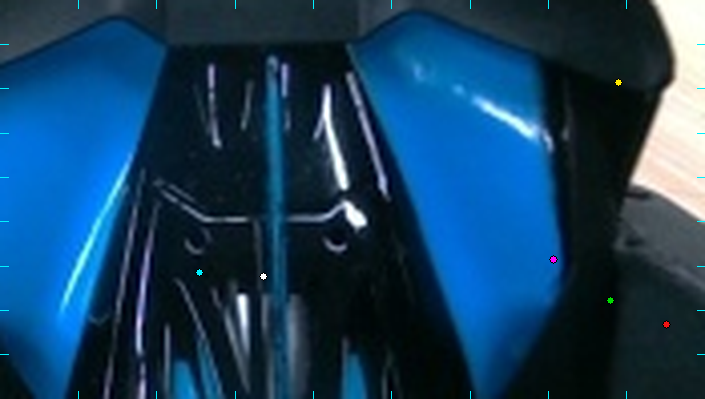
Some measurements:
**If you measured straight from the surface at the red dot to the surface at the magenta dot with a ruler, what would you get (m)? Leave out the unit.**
0.010

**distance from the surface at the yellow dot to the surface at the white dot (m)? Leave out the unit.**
0.033

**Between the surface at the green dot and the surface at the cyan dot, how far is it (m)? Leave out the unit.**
0.036

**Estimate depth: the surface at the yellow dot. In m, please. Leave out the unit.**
0.077

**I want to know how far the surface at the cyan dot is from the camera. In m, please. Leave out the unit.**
0.073

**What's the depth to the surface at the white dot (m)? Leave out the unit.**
0.074

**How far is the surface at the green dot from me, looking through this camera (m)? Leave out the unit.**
0.083

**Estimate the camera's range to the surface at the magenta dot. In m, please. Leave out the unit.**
0.078

